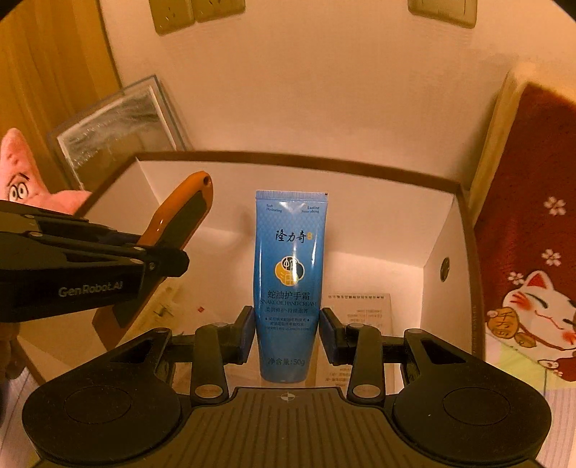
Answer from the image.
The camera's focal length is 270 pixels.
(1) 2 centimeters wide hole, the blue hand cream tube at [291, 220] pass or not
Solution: no
